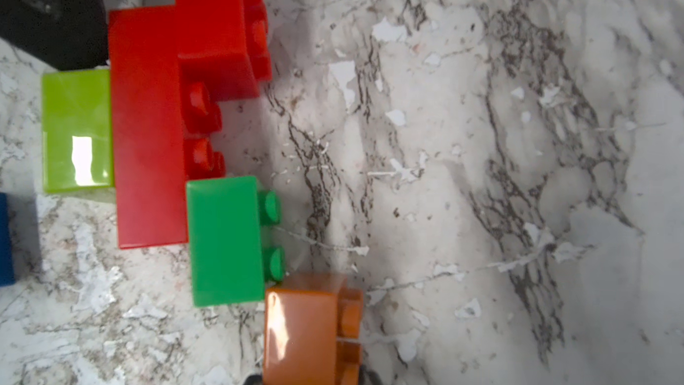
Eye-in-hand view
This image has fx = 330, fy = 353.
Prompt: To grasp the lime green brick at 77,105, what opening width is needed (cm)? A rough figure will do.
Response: about 2 centimeters

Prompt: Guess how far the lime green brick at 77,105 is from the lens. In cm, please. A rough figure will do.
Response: about 9 centimeters

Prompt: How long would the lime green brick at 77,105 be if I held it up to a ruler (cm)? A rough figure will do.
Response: about 3 centimeters

